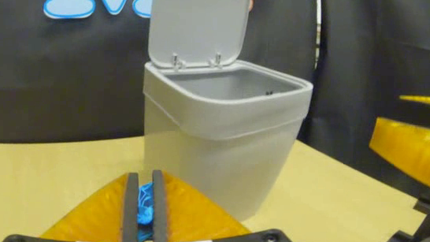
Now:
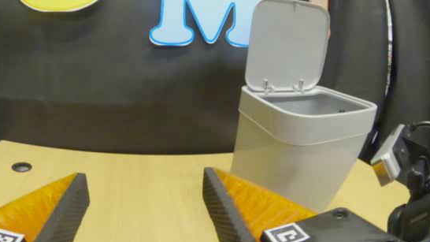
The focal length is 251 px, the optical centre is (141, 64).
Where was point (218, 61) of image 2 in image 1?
[124, 34]
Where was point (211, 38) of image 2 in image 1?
[115, 8]
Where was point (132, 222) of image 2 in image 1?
[43, 224]
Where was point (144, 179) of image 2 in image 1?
[52, 172]
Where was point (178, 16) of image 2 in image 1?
out of view
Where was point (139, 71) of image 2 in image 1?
[34, 49]
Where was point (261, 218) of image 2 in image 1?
on the gripper
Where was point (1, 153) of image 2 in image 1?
out of view
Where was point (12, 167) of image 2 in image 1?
out of view
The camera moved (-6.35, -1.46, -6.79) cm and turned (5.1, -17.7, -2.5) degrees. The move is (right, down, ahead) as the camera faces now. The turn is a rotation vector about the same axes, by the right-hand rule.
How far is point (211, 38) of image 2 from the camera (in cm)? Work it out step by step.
In image 1: (115, 8)
Lens distortion: too large to triangulate
Estimated depth ~ 65.1 cm
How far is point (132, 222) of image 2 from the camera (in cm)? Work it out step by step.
In image 1: (43, 224)
Lens distortion: too large to triangulate
Estimated depth ~ 40.5 cm
